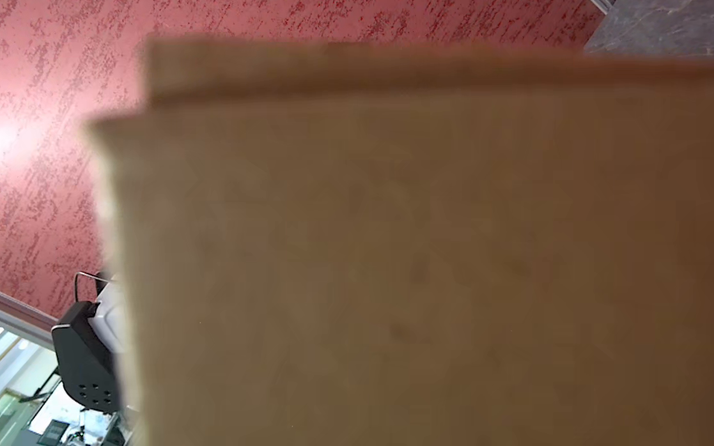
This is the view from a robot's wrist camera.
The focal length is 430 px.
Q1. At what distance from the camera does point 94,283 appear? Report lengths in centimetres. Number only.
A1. 71.2

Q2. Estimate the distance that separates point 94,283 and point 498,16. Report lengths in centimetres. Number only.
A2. 78.1

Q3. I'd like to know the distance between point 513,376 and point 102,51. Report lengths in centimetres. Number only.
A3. 80.6

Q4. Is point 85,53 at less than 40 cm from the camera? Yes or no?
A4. No.

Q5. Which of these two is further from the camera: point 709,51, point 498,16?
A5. point 498,16

